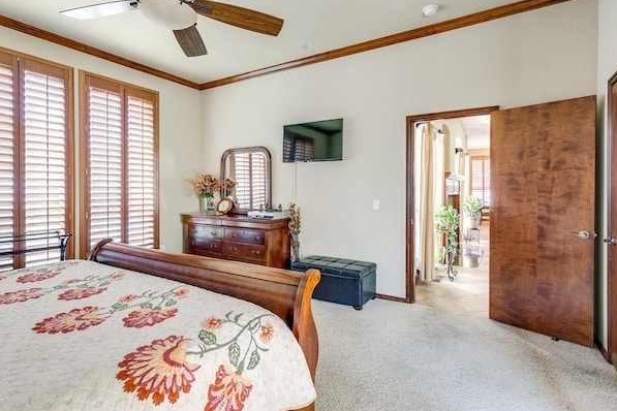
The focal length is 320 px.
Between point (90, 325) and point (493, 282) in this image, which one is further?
point (493, 282)

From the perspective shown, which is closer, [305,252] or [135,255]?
[135,255]

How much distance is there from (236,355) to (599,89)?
11.0 ft

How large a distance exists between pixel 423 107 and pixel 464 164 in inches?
185

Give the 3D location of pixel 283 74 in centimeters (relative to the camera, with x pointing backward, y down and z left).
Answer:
(-434, -179, 34)

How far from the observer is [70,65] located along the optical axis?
364 cm

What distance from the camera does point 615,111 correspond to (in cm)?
220

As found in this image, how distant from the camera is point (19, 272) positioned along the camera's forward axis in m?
2.05

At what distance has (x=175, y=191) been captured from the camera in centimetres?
482

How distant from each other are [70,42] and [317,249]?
3.73 m

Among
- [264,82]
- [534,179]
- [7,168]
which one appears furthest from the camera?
[264,82]

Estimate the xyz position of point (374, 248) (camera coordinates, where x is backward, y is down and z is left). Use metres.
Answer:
(-3.73, 0.50, -0.78)

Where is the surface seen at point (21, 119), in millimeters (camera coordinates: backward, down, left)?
(-3252, -872, 2894)

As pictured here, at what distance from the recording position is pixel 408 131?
3.46 m

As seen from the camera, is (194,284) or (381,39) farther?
(381,39)

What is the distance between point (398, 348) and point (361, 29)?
3122 millimetres

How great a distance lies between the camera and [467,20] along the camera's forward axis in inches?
121

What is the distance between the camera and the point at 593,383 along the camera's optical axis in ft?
6.66

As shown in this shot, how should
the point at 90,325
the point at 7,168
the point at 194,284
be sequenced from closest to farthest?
1. the point at 90,325
2. the point at 194,284
3. the point at 7,168

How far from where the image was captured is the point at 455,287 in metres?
4.16

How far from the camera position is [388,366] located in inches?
89.5

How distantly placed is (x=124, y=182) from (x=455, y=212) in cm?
472

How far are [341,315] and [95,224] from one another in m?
3.09
